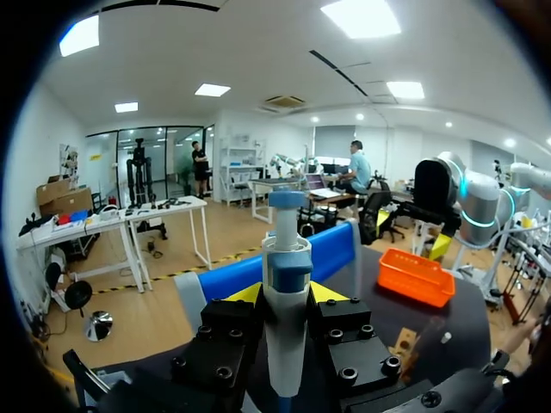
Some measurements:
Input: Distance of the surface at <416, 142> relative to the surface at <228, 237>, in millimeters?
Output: Approx. 4960 millimeters.
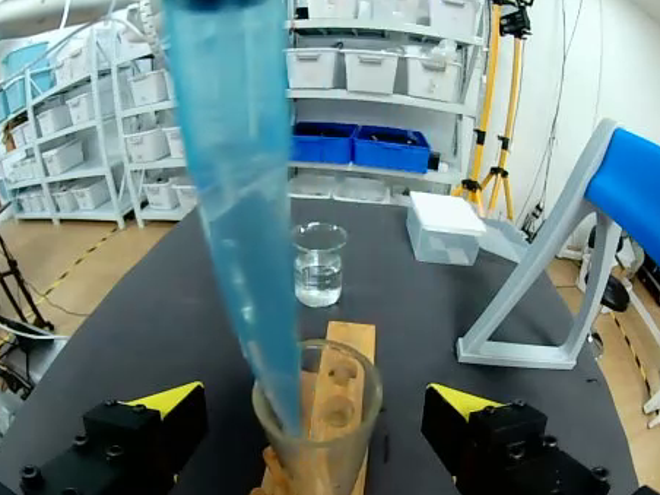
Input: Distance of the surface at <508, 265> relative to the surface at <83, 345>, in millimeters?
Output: Approx. 644 millimeters.
